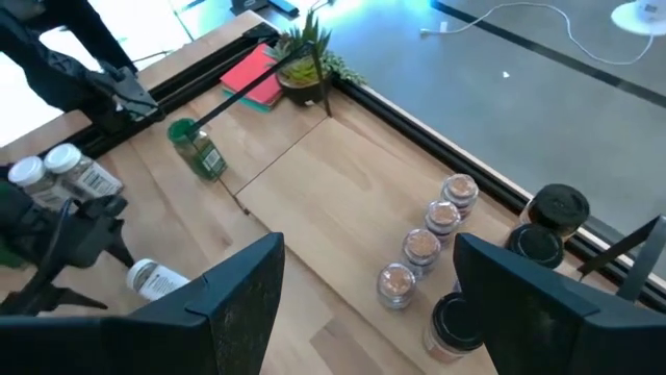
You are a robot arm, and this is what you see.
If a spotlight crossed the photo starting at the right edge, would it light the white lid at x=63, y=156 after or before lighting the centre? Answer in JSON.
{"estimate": "after"}
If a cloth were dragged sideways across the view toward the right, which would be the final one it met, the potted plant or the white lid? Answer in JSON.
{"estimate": "the potted plant"}
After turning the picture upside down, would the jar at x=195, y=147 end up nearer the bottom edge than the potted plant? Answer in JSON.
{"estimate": "no"}
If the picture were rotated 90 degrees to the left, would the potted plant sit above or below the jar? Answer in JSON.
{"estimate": "above"}
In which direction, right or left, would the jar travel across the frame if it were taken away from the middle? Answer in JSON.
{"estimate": "left"}
